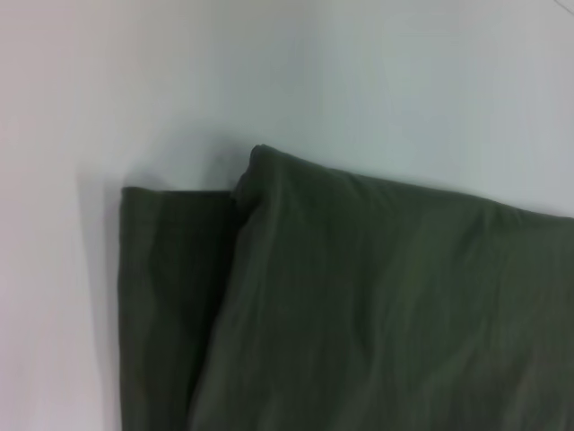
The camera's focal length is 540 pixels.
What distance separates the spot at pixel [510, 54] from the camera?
around 0.470 m
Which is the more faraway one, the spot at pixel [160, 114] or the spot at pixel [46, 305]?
the spot at pixel [160, 114]
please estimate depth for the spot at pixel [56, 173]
around 0.220 m
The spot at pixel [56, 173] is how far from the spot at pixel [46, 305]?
around 0.052 m
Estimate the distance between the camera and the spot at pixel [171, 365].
around 0.236 m
